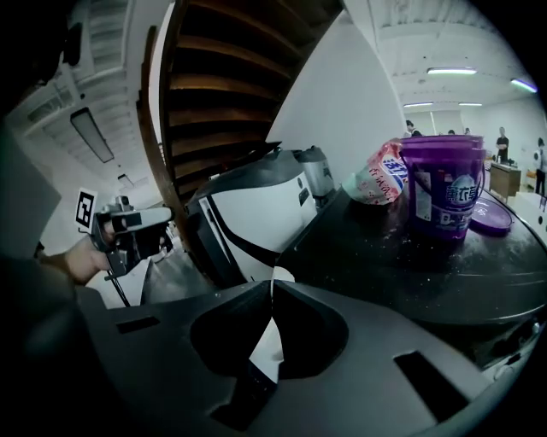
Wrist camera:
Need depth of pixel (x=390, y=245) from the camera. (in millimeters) Pixel (x=390, y=245) sits about 179 mm away.
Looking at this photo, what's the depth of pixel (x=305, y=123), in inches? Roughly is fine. Approximately 49 in.
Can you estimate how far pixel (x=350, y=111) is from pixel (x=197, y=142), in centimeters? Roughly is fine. The distance is about 153 cm.
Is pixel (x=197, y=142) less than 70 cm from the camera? no
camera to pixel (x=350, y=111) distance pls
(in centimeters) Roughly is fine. That's 93 cm.
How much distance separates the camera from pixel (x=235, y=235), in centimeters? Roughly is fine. About 53 cm.
